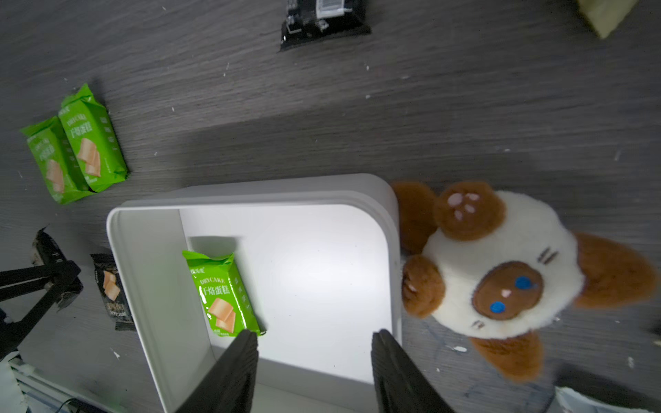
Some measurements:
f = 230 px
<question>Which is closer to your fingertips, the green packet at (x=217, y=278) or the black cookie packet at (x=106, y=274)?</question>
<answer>The green packet.</answer>
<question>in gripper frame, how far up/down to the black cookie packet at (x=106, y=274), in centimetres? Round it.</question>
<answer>8 centimeters down.</answer>
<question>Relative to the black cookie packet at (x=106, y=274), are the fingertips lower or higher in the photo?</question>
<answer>Lower.</answer>
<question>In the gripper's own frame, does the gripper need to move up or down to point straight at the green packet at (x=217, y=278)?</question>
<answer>Down.</answer>
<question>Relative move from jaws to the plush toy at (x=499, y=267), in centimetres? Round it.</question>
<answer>8 centimeters to the right; 2 centimeters up; 2 centimeters forward.</answer>
